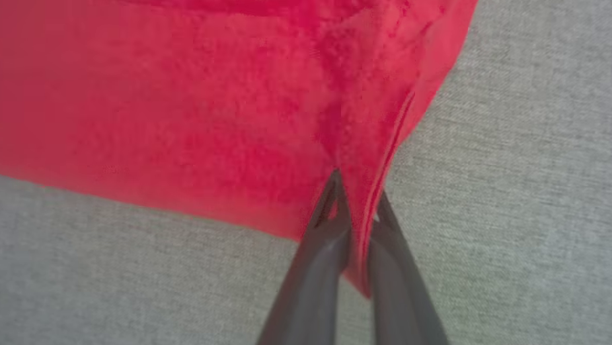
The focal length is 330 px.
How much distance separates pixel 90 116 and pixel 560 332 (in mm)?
184

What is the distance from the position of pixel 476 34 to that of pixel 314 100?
0.061m

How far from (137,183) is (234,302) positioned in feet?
0.185

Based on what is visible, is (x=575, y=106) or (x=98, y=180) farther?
(x=98, y=180)

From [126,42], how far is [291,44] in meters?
0.060

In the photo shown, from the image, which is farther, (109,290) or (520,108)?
(109,290)

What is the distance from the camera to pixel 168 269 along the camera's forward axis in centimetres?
13.1

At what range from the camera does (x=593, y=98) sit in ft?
0.324

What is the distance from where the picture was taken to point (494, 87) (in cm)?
10.4

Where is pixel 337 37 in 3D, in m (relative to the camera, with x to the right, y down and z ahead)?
(0.011, -0.045, 0.105)

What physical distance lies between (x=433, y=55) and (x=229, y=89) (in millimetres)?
70

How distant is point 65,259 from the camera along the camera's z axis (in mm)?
140

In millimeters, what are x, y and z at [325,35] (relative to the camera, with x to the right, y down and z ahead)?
(7, -46, 107)

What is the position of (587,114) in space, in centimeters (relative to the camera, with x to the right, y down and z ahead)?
(9.6, -1.9, 9.9)

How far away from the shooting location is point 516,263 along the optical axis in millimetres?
107

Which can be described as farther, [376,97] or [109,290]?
[109,290]

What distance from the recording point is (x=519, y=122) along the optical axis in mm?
103

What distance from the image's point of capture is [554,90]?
0.331 feet

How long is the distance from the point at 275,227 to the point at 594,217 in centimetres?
10.9

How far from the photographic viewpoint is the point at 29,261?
0.472ft

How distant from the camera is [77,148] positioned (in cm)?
12.7
